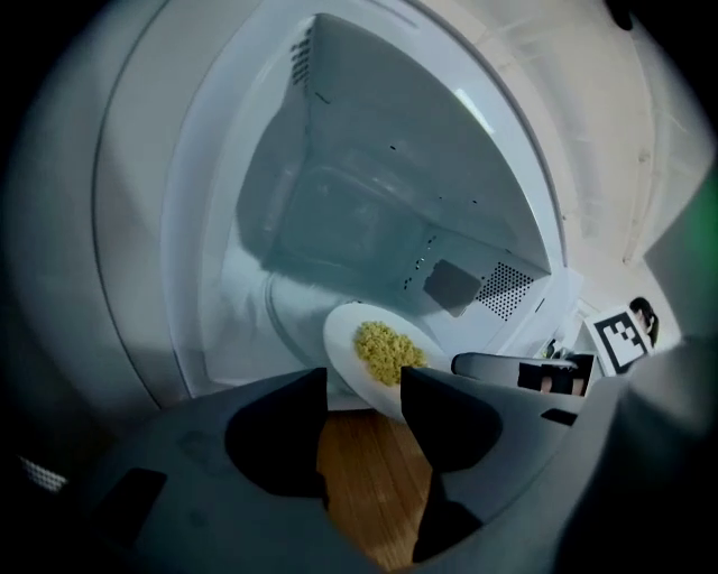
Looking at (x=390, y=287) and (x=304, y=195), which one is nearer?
(x=304, y=195)

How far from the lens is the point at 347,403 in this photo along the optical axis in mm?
130

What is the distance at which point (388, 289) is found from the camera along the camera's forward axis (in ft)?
1.28

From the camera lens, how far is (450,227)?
0.28 metres

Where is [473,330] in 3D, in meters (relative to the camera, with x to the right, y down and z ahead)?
(0.161, 0.064, 0.215)

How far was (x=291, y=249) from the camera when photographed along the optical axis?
0.29 meters

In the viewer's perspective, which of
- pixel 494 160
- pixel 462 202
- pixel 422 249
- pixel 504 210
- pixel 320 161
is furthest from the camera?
pixel 422 249

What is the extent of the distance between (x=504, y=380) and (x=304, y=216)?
345 mm

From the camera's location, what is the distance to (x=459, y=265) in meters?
0.27

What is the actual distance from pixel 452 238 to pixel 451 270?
68 millimetres

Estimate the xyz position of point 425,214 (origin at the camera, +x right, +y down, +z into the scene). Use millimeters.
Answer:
(122, -138, 302)

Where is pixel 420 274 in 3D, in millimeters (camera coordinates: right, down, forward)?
(122, -25, 348)

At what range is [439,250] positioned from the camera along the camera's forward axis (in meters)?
0.32

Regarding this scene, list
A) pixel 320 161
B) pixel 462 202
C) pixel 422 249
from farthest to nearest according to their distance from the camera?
pixel 422 249, pixel 320 161, pixel 462 202

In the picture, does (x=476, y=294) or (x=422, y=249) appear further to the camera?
(x=422, y=249)

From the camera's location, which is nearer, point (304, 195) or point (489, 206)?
point (489, 206)

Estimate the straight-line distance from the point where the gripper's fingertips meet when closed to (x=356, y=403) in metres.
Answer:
0.06

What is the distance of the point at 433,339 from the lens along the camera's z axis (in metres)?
0.27

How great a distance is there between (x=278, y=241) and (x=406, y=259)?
0.27m

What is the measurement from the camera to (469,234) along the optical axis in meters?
0.25

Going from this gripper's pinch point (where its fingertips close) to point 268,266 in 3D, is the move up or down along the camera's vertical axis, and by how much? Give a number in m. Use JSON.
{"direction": "up", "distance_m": 0.082}

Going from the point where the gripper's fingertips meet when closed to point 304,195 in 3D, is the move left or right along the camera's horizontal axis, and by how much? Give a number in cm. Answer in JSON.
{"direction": "left", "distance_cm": 10.6}

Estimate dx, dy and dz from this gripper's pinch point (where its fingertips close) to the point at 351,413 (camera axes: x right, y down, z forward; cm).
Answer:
(-1.9, 7.3, 3.5)

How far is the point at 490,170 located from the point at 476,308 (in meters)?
0.18

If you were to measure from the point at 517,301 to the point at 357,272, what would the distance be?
28.5cm

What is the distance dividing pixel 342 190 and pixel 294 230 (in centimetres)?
11.1

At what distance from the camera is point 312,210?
0.905 ft
